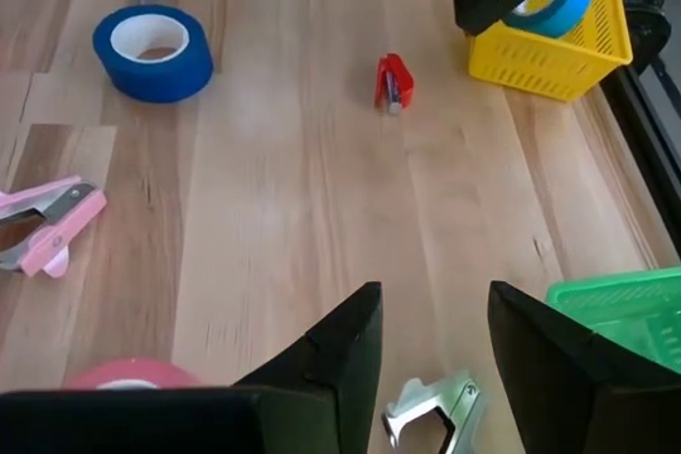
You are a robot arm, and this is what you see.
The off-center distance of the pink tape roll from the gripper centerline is 12.1 cm left.
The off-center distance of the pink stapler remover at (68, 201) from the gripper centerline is 18.1 cm left.
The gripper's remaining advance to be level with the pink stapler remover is 10.1 cm.
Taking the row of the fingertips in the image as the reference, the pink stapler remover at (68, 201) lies above it.
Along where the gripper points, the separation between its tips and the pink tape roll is 4.0 cm.
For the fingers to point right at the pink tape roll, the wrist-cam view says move down.
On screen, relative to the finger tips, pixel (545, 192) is higher.
